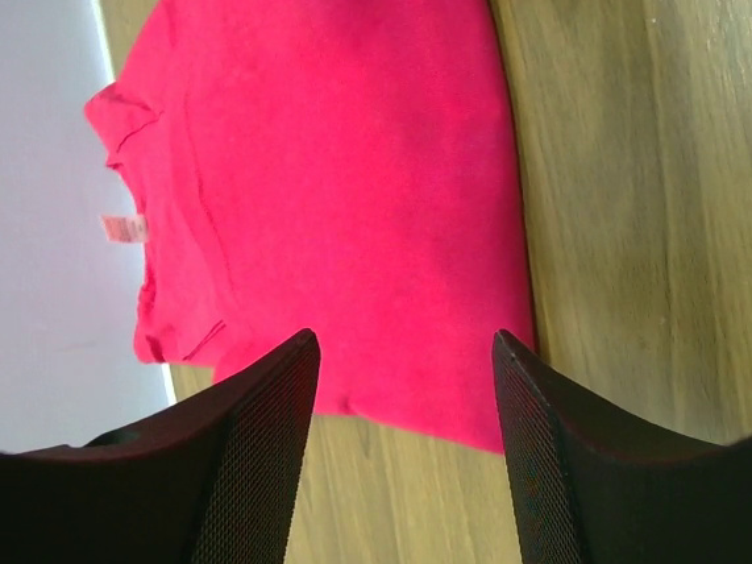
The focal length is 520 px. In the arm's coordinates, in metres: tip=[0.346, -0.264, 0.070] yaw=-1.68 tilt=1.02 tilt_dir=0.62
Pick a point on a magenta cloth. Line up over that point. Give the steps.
Magenta cloth: at (308, 115)
Where the gripper would land: (506, 313)
Offset right in the image ≈ -0.118 m
Offset up in the image ≈ 0.077 m
Image right, in the arm's axes = (cos(yaw), sin(yaw)) = (cos(-1.68), sin(-1.68)) = (-0.109, -0.994)
Image up, in the arm's axes = (-sin(yaw), cos(yaw)) = (0.994, -0.109)
Move = offset right · image right + offset up · image up = -0.118 · (-0.109, -0.994) + 0.077 · (0.994, -0.109) = (0.089, 0.109) m
Goal = tip + move = (0.346, -0.264) + (0.089, 0.109) = (0.435, -0.155) m
Distance to move = √(0.089² + 0.109²) = 0.141 m
Lined up before moving (within 0.02 m)? 0.141 ≥ 0.02, so no
